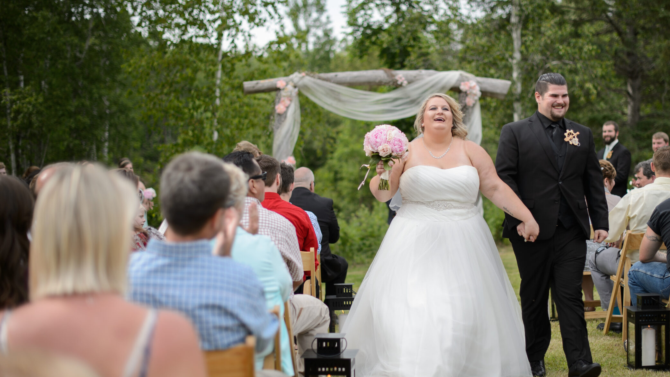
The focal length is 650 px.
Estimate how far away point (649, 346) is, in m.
5.055
